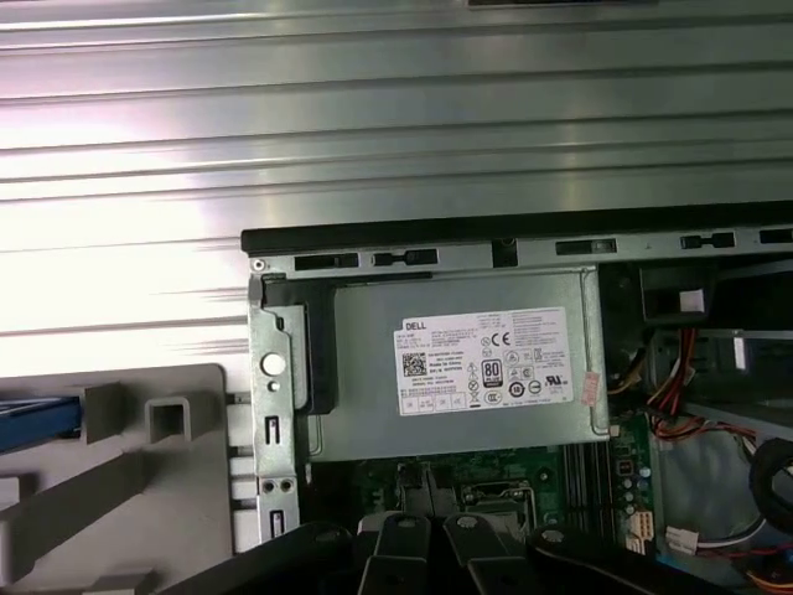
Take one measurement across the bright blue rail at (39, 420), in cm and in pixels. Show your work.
Physical size ≈ 2.7 cm
Edge pixels: (38, 399), (42, 443)
Size in pixels = √((42 - 38)² + (443 - 399)²) = 44 px
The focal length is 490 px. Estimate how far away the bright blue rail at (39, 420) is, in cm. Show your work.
Depth = focal length × physical size / size in pixels = 490 × 2.7 / 44 = 30.1 cm
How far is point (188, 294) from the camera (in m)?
0.37
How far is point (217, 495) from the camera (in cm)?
36.0
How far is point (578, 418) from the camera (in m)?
0.22
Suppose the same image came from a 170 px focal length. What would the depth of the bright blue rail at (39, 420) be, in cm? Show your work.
Depth = focal length × physical size / size in pixels = 170 × 2.7 / 44 = 10.4 cm
